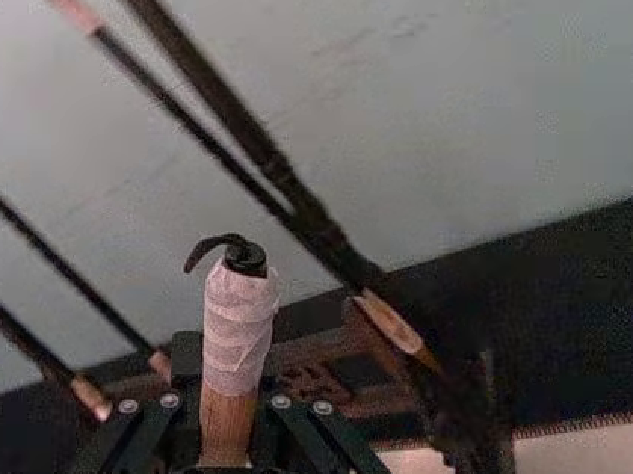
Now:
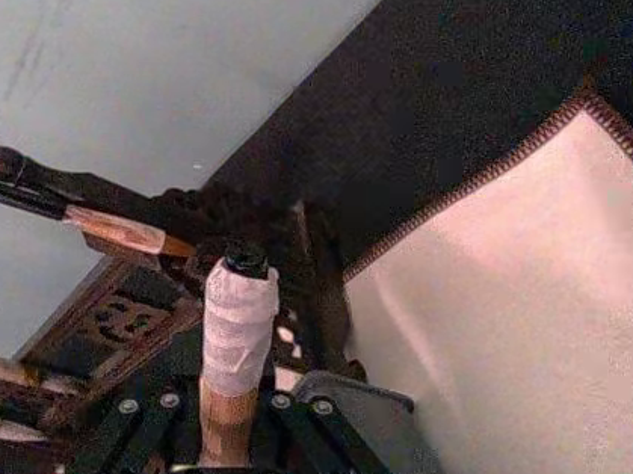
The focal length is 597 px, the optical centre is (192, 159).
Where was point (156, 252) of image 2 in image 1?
[409, 353]
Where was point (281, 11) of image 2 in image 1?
[512, 179]
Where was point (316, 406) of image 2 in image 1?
on the gripper
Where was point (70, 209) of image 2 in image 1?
[365, 290]
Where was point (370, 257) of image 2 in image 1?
[551, 431]
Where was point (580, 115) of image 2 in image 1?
out of view
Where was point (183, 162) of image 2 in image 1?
hidden
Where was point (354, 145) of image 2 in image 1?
[548, 324]
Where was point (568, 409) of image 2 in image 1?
out of view
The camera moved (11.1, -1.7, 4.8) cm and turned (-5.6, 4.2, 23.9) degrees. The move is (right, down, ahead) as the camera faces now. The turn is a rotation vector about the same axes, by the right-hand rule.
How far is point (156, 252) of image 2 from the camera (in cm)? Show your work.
Same point in image 1: (409, 353)
Lens distortion: small
Corrected for the turn = (409, 353) rotated by (5.6, -4.2, -23.9) degrees = (403, 198)
Shift in x = 403 − 156 = 247 px
Pixels from centre = 403 − 192 = 211 px
Depth = (focal length × move right − pixels from centre × move ahead) / shift = (597 × 11.1 − 211 × 4.8) / 247 = (6626.7 − 1012.8) / 247 = 5613.9 / 247 = 22.7 cm
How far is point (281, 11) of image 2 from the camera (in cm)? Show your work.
Same point in image 1: (512, 179)
Lens distortion: small
Corrected for the turn = (512, 179) rotated by (5.6, -4.2, -23.9) degrees = (432, 3)
Shift in x = 432 − 281 = 151 px
Pixels from centre = 432 − 192 = 240 px
Depth = (focal length × move right − pixels from centre × move ahead) / shift = (597 × 11.1 − 240 × 4.8) / 151 = (6626.7 − 1152) / 151 = 5474.7 / 151 = 36.3 cm
